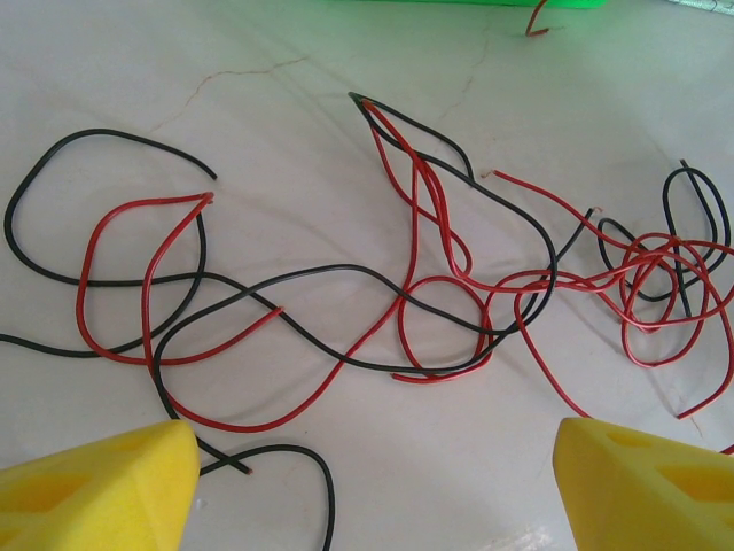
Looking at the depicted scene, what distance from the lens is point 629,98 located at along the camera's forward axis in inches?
14.97

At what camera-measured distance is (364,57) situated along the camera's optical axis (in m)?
0.322

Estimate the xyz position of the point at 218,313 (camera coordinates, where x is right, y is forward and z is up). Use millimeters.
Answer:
(-81, 243, -21)

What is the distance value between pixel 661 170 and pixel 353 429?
322 mm

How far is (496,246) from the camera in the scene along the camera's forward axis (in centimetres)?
30.1

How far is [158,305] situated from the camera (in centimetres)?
23.7

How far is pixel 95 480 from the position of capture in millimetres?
68

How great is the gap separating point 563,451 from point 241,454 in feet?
0.580

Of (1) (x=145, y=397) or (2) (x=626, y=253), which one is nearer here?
(1) (x=145, y=397)

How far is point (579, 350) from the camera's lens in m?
0.293

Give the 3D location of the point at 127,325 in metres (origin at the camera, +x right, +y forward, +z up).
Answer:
(-0.123, 0.230, -0.026)

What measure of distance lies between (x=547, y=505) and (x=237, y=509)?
0.172m

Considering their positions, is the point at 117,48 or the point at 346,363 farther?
the point at 117,48

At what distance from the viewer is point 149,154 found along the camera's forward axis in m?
0.261

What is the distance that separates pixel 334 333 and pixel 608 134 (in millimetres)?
279

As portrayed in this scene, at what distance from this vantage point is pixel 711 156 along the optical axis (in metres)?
0.385

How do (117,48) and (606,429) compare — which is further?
(117,48)
